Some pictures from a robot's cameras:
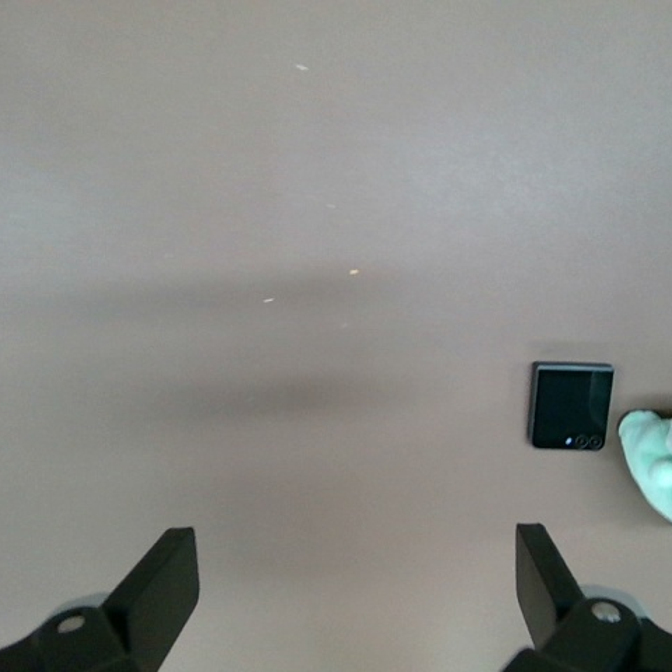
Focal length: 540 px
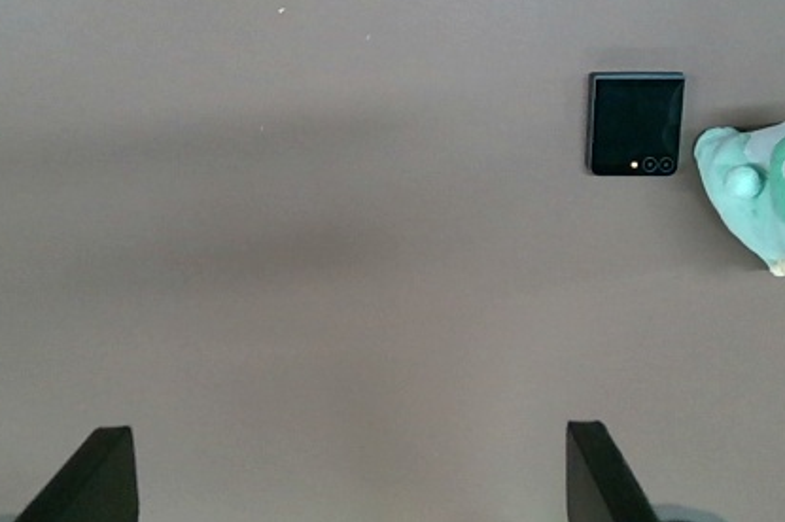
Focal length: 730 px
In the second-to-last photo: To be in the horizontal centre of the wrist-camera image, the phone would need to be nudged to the left.
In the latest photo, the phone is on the right.
